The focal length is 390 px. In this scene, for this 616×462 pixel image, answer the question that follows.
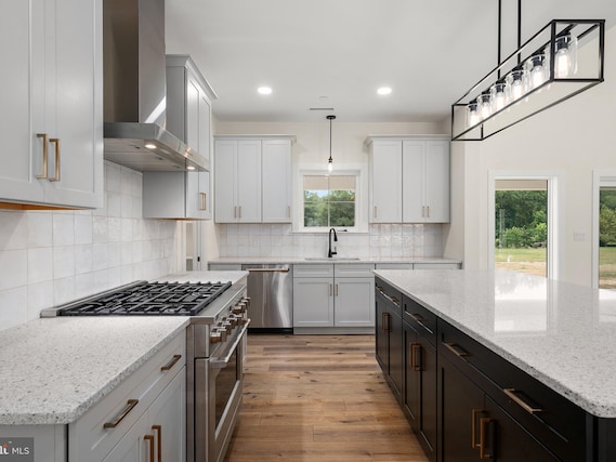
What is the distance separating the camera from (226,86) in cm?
384

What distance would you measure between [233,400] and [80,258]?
3.80ft

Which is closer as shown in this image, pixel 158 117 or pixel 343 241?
pixel 158 117

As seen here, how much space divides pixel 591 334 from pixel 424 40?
2.41 m

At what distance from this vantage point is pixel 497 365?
1254 mm

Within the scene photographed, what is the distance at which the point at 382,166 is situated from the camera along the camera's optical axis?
15.9 feet

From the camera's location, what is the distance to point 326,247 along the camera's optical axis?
520 cm

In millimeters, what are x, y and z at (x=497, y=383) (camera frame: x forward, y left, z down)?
(1258, -616, 496)

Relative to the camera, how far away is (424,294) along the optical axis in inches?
83.8

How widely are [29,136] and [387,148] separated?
4.22 m

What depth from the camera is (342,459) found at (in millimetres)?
2160

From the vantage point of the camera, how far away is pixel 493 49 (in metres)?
3.07

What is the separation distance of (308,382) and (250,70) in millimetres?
2762

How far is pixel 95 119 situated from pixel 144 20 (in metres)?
0.86

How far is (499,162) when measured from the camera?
4.67 meters

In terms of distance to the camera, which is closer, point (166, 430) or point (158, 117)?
point (166, 430)

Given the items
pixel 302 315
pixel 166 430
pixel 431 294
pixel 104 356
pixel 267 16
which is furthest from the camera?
pixel 302 315

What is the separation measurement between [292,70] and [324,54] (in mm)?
421

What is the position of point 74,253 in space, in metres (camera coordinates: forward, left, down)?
(1.94, 1.18, 0.11)

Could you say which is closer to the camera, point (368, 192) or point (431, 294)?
point (431, 294)

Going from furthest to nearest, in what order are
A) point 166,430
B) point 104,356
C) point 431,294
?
1. point 431,294
2. point 166,430
3. point 104,356

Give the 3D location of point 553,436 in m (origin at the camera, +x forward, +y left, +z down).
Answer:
(0.97, -0.62, 0.52)

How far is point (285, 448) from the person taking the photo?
2269mm
